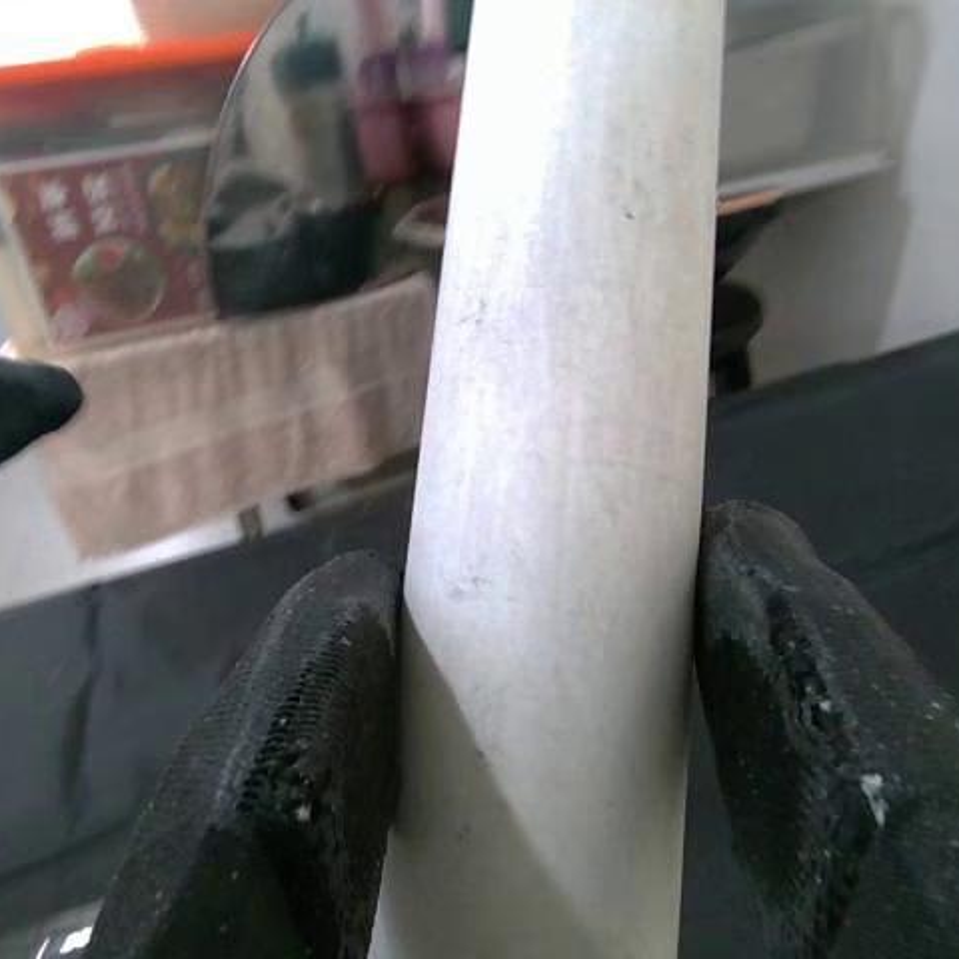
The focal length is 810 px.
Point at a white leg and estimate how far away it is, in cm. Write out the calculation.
Position in the image: (552, 550)
Edge pixels: (420, 472), (699, 487)
Apparent size = sqrt((699 - 420)^2 + (487 - 472)^2) = 279 px
True size: about 3.0 cm
Depth = focal length * true size / apparent size = 810 * 3.0 / 279 = 8.7 cm
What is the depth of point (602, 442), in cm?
8.1
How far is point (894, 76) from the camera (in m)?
0.603
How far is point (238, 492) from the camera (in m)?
0.919
